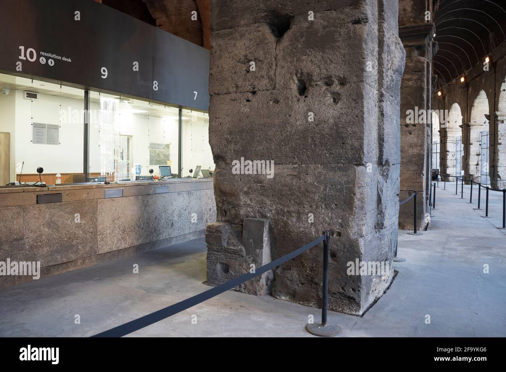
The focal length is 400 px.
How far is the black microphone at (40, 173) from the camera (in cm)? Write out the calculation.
Edges: (38, 166), (41, 186)
Real size across the line of sight ≈ 28.2 cm
Size in pixels = sqrt((41 - 38)^2 + (186 - 166)^2) = 20 px
Distance from the camera = focal length * real size / size in pixels = 400 * 28.2 / 20 = 564.0 cm
